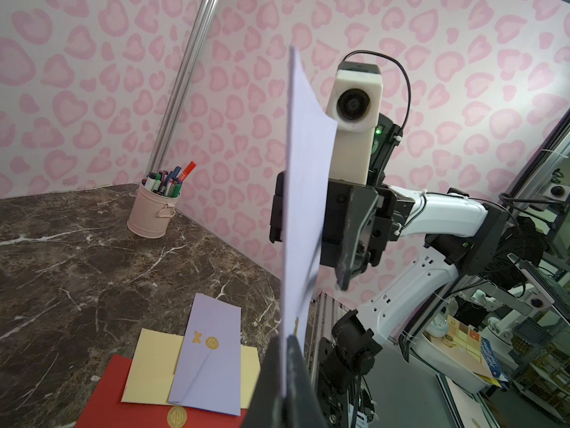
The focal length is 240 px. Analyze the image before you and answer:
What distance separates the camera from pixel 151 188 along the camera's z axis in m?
0.560

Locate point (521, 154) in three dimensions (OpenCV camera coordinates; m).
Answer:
(0.632, -0.149, 0.641)

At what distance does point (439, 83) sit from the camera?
653 mm

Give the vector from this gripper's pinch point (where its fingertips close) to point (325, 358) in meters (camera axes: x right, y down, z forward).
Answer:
(0.092, 0.255, 0.446)

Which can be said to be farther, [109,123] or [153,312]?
[109,123]

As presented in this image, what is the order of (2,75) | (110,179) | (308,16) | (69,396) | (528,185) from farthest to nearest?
(110,179) → (308,16) → (528,185) → (2,75) → (69,396)

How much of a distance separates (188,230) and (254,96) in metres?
0.441

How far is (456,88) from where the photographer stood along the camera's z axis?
647mm

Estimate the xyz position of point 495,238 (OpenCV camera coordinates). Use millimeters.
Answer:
(353, 38, 404)

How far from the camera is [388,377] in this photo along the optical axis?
0.618 meters

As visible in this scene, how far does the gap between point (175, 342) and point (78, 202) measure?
428mm

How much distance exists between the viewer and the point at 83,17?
0.474 metres

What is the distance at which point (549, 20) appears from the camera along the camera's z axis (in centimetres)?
57.7

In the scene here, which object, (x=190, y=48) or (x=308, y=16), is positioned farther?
(x=190, y=48)

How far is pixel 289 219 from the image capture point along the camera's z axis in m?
0.063

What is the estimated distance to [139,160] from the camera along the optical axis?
797 millimetres

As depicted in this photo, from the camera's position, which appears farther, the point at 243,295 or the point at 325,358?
the point at 243,295

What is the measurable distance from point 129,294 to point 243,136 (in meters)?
0.534

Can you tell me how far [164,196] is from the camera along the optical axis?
0.578 metres

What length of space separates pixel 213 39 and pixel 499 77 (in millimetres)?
807

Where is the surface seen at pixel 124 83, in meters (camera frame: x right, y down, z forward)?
(-0.418, -0.318, 0.618)

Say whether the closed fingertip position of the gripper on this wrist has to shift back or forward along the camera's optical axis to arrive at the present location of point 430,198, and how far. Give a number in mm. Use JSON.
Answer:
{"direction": "forward", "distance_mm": 257}

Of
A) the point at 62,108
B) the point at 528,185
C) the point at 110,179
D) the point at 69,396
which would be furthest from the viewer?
the point at 110,179

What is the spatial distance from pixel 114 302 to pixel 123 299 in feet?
0.053

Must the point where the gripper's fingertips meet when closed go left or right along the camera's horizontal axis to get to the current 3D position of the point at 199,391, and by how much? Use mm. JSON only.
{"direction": "left", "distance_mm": 131}

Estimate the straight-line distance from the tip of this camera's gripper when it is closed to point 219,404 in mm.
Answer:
362

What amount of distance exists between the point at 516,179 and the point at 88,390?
38.19 inches
